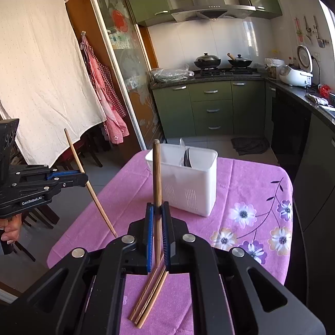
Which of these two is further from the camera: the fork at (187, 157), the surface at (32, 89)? The surface at (32, 89)
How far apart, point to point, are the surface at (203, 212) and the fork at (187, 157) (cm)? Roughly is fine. 14 centimeters
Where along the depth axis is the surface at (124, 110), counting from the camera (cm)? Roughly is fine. 124 centimeters
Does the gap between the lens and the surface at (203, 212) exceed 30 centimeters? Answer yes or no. Yes
